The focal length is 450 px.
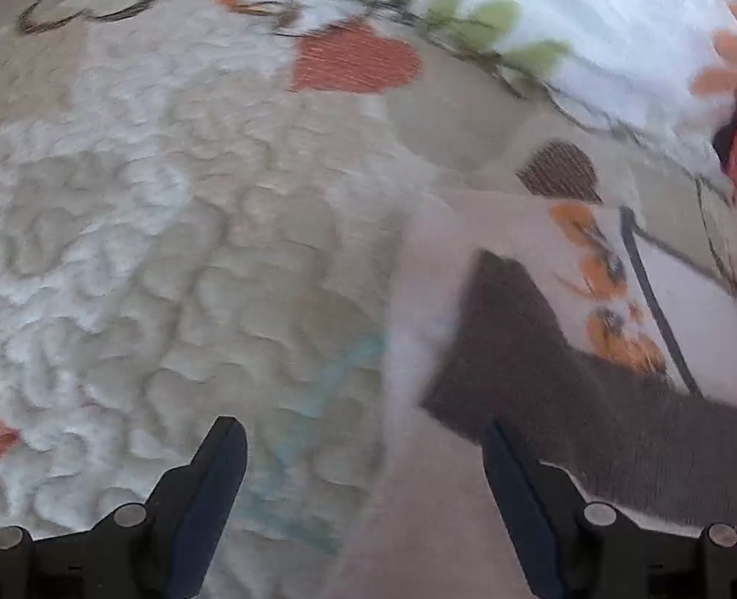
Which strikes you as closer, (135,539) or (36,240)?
(135,539)

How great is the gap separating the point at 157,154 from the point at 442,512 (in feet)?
0.602

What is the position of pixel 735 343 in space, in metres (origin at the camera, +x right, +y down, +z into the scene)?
(0.242, 0.028, 0.223)

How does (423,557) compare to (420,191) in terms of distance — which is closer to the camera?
(423,557)

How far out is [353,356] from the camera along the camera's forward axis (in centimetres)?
16.6

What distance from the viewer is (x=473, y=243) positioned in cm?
19.9

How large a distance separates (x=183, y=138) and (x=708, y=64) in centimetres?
37.3

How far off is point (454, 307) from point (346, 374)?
52 millimetres

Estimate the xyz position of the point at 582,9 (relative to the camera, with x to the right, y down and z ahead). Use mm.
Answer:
(148, -201, 238)

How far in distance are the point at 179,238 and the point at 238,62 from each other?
12.3 cm

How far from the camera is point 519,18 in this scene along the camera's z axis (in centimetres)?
25.4

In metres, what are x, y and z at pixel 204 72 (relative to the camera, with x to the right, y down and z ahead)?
(-0.088, -0.123, 0.210)

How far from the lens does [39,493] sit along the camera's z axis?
10.0 centimetres

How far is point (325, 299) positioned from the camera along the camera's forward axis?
0.173 m

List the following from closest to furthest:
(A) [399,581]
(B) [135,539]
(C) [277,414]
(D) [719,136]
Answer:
(B) [135,539]
(A) [399,581]
(C) [277,414]
(D) [719,136]

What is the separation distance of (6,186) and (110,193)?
5.4 centimetres

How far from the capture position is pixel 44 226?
5.72 inches

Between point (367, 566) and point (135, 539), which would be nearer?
point (135, 539)

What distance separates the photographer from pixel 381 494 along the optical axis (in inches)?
5.56

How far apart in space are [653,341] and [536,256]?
0.082 metres

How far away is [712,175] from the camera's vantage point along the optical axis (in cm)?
31.1

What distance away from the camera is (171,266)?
0.156 m

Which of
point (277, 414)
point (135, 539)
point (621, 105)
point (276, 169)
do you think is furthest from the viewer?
point (621, 105)
